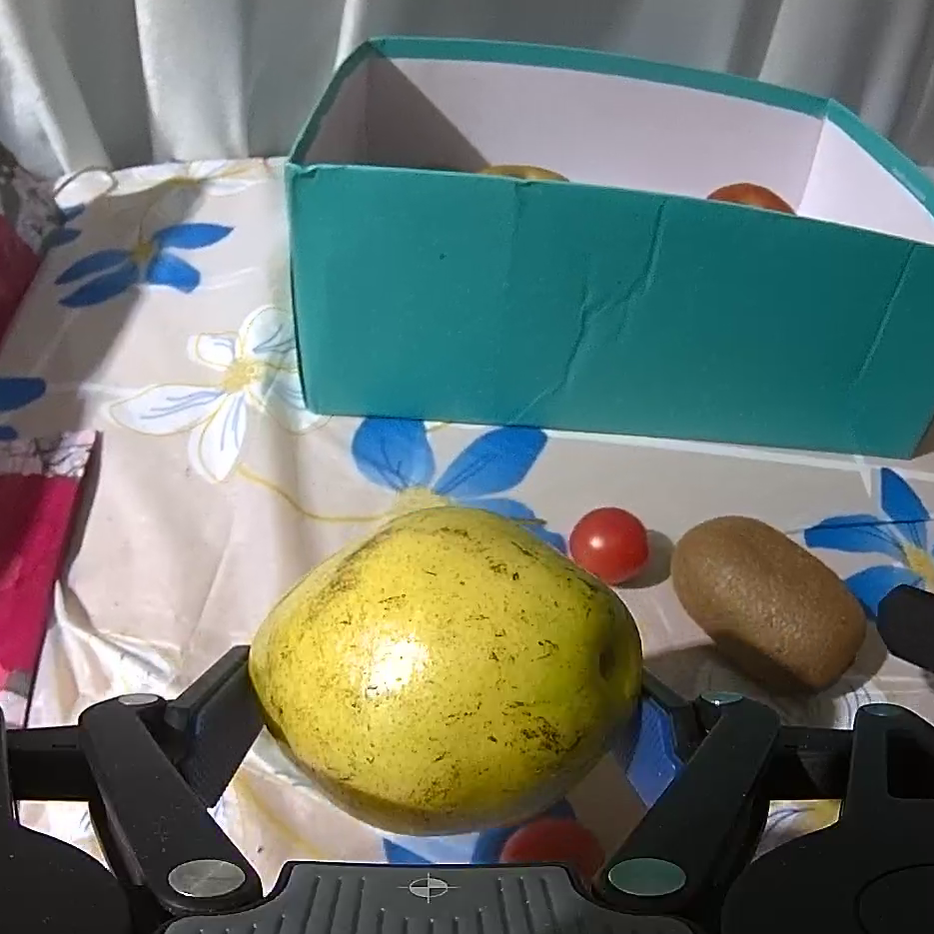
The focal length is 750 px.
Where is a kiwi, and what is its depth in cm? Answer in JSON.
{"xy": [775, 612], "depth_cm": 20.6}
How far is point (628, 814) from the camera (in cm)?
19.6
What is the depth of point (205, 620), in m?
0.24
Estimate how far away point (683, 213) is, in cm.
22.7
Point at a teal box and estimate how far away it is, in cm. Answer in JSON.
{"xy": [614, 301], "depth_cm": 25.6}
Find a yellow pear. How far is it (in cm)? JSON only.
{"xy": [449, 670], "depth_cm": 10.3}
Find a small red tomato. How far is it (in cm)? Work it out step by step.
Pixel: (609, 544)
Edges: (578, 522), (644, 565)
Span in pixels = √((644 - 578)² + (565 - 522)²) = 79 px
True span ≈ 2.7 cm
Distance = focal length × true span / span in pixels = 750 × 2.7 / 79 = 25.6 cm
